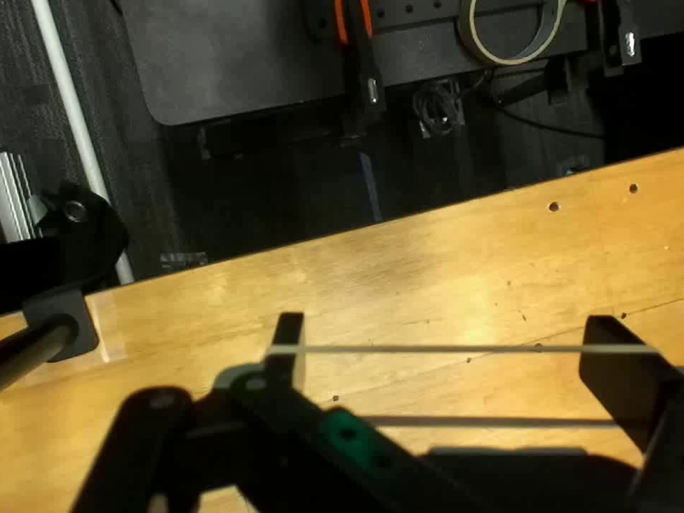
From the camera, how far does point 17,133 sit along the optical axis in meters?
1.088

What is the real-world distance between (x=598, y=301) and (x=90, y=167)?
40.22 inches

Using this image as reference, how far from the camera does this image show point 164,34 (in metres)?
0.467

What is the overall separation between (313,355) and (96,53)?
944mm

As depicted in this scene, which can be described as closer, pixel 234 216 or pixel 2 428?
pixel 2 428

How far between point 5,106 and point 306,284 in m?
0.964

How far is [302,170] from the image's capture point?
1176 millimetres

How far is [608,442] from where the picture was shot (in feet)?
1.677

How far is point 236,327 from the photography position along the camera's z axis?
45.3 centimetres

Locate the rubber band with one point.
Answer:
[444,350]

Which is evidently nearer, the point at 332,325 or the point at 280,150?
the point at 332,325

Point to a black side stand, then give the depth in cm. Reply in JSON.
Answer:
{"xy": [244, 63], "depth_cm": 48.1}

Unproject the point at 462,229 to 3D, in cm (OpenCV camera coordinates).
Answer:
(10.8, -2.5, 46.8)

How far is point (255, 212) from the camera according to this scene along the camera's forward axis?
3.851 ft

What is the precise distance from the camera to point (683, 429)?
3.61 inches

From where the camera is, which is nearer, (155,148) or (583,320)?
(583,320)

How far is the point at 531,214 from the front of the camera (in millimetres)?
475

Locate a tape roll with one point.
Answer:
(515, 58)

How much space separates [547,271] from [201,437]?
436 mm

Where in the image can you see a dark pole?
(30, 363)

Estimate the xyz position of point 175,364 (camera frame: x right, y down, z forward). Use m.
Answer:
(-0.143, 0.093, 0.451)
